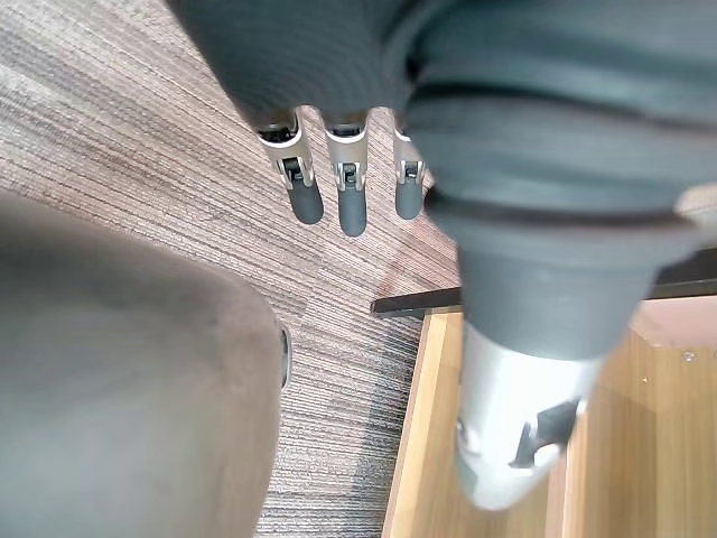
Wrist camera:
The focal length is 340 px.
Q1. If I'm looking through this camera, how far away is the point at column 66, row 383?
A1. 5.4 centimeters

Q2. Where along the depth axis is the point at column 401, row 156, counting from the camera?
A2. 13.5 centimeters

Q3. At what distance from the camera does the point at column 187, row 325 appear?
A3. 7.1 centimeters

